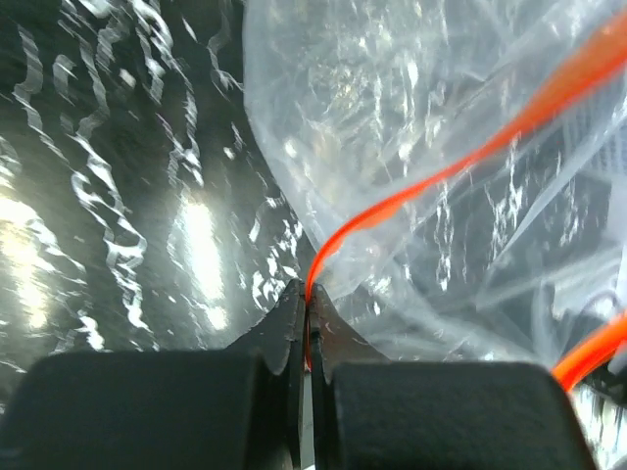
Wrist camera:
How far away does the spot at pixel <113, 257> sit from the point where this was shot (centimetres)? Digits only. 29.5
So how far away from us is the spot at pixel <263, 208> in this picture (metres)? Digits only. 0.345
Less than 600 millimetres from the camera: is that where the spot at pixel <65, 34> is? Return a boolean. true
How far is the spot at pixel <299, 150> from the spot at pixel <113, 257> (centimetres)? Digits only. 18.0
